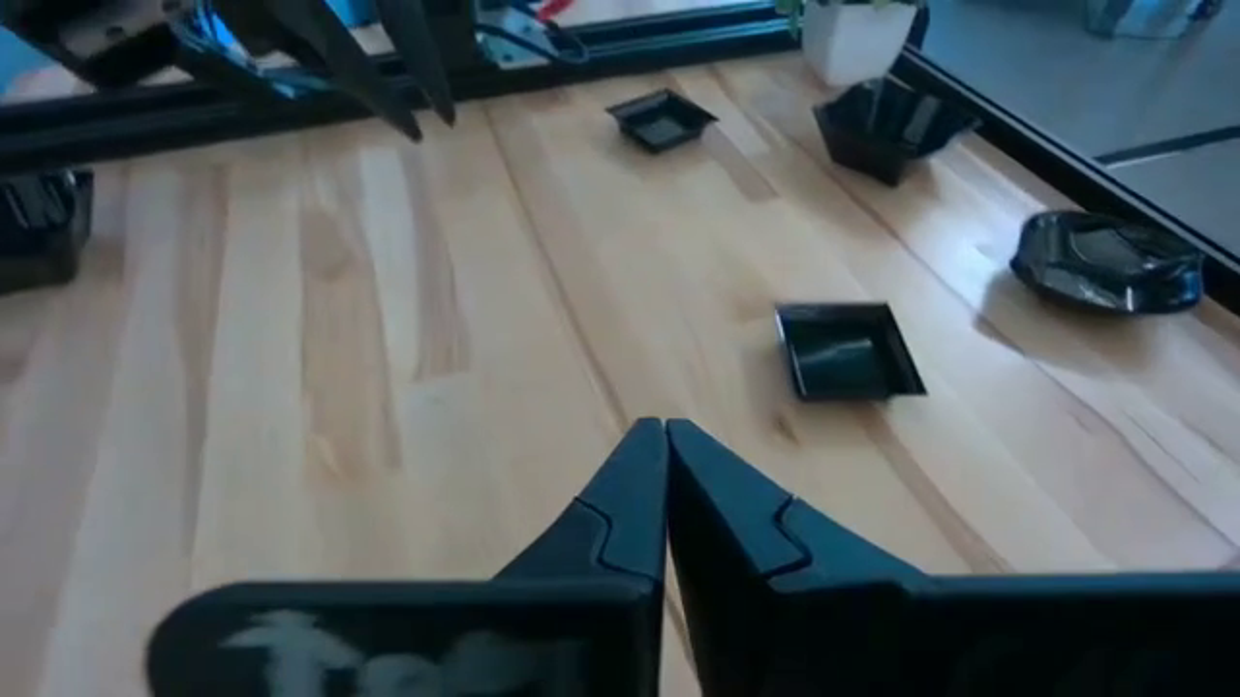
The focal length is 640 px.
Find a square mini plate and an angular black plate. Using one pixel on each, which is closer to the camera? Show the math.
Square mini plate: at (849, 361), depth ≈ 31.5 cm
Angular black plate: at (888, 124), depth ≈ 44.7 cm
Compare the depths: 31.5 < 44.7
Closer: square mini plate
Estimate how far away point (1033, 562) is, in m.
0.256
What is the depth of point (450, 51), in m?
0.491
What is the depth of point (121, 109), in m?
0.465
